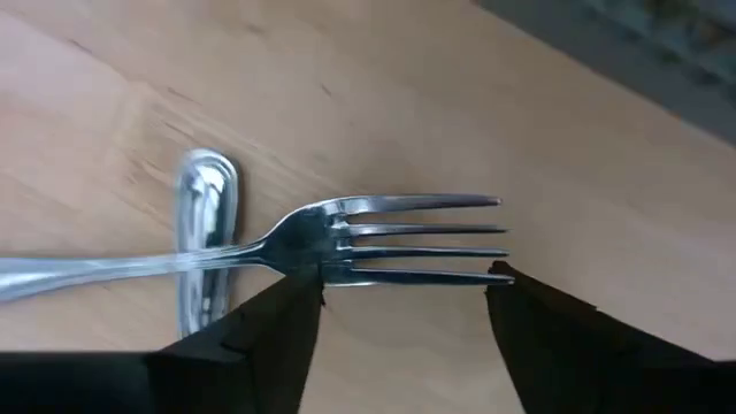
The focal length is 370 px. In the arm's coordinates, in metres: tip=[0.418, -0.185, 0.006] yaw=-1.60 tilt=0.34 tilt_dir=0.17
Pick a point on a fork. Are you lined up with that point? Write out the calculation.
Fork: pixel (305, 238)
Going straight down, the gripper lands at: (404, 268)
Offset right in the picture ≈ -0.030 m
Offset up in the picture ≈ 0.009 m
Picture right, in the arm's axes = (cos(yaw), sin(yaw)) = (cos(-1.60), sin(-1.60)) = (-0.029, -1.000)
Picture up, in the arm's axes = (-sin(yaw), cos(yaw)) = (1.000, -0.029)
Move = offset right * picture right + offset up * picture up = -0.030 * (-0.029, -1.000) + 0.009 * (1.000, -0.029) = (0.010, 0.030) m
Target = tip + move = (0.418, -0.185) + (0.010, 0.030) = (0.428, -0.155) m
Distance to move = sqrt(0.010^2 + 0.030^2) = 0.032 m
Lined up (within 0.02 m)? 0.032 >= 0.02, so no
